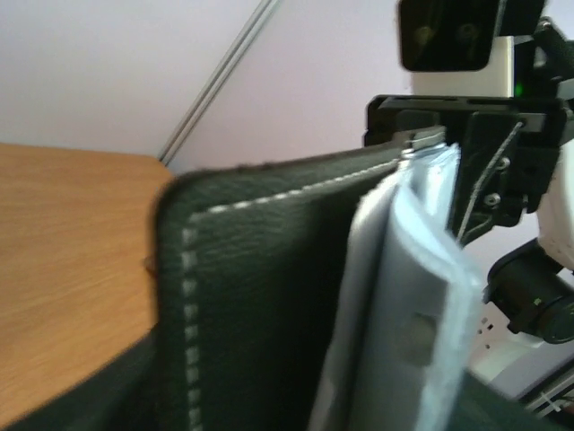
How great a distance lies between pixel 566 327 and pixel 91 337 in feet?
1.770

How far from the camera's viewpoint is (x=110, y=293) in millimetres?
490

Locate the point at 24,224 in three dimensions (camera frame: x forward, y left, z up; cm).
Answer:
(48.2, 36.0, -1.7)

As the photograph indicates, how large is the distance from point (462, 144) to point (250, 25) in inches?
31.37

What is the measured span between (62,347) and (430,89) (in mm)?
442

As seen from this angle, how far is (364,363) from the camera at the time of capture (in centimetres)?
5.8

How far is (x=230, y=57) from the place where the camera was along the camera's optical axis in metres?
0.855

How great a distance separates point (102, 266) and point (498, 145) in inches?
20.68

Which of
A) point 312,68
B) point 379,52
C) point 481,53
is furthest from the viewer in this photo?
point 312,68

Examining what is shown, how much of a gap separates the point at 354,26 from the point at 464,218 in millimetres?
758

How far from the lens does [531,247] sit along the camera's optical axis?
1.397ft

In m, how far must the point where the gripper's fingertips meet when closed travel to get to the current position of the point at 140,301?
0.480

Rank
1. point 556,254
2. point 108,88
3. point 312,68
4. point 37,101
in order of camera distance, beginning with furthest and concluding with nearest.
point 312,68 > point 108,88 > point 37,101 > point 556,254

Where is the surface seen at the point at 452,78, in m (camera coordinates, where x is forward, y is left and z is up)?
(0.184, -0.089, 0.071)

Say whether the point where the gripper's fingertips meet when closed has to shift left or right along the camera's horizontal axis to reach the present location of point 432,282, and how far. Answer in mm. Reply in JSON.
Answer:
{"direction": "right", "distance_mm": 18}

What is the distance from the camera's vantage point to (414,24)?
0.161 m

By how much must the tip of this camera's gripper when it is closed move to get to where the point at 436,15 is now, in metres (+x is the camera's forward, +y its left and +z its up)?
(0.059, -0.067, 0.121)

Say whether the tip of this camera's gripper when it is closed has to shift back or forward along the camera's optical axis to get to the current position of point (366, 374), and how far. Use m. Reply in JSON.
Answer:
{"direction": "back", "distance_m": 0.038}

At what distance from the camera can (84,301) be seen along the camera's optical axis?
0.453 m

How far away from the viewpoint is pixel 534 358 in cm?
71.1

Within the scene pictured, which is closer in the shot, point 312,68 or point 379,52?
point 379,52

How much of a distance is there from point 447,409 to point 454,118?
0.159 metres

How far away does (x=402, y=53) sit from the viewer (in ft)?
0.573

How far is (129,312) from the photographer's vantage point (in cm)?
48.7

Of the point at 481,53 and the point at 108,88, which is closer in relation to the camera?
the point at 481,53

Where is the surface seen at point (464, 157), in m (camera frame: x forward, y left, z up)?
(0.161, -0.083, 0.025)

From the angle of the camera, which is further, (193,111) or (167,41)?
(193,111)
